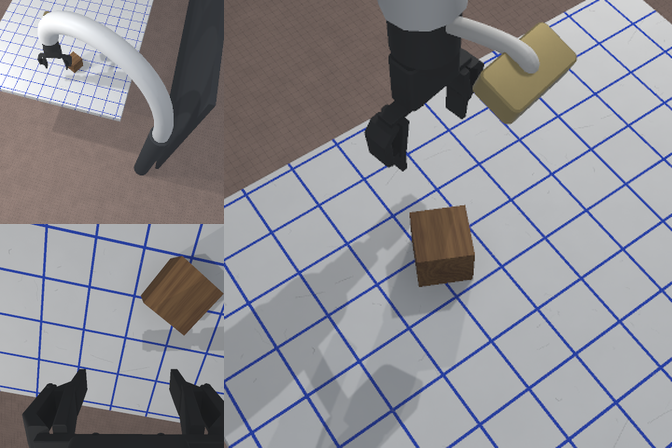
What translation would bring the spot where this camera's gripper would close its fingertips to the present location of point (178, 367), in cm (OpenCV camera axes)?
(7.8, 0.4, 9.0)

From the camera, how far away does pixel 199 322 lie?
24.4 centimetres

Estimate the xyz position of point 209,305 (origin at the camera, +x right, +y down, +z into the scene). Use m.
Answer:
(0.094, -0.030, 0.184)

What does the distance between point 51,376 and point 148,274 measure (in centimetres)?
19.4

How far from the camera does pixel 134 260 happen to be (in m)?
0.227

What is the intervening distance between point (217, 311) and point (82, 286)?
171 mm

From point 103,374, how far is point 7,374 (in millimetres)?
139

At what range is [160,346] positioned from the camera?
25.9 centimetres

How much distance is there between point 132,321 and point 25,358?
6.23 inches

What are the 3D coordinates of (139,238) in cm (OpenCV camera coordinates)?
(3.1, -11.0, 21.9)

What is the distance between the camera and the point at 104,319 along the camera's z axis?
254 millimetres

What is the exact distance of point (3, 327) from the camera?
27.0cm

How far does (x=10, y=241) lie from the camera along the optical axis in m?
0.233

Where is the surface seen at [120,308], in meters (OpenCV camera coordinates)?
(0.012, -0.035, 0.247)

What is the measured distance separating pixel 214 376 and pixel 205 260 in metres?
0.157

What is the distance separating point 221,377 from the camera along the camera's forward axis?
266mm

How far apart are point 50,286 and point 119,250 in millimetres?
95

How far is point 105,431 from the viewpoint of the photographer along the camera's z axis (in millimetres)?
1116

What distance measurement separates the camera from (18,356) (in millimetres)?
282
